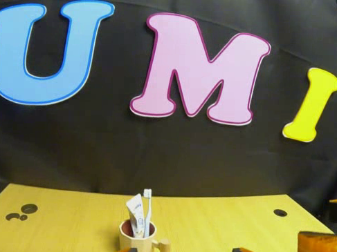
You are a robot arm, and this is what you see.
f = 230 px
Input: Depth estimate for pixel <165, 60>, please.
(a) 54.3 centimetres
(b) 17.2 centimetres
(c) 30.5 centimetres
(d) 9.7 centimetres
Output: a
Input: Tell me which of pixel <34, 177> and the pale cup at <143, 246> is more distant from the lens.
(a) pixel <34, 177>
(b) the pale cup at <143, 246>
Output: a
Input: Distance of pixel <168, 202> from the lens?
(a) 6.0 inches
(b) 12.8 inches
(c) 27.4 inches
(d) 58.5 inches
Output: c
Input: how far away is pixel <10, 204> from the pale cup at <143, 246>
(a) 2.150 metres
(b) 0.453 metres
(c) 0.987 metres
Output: b
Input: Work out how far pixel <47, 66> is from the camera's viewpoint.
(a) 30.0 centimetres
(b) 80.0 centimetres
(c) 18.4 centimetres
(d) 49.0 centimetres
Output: d
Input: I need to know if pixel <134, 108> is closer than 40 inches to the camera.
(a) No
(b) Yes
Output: b
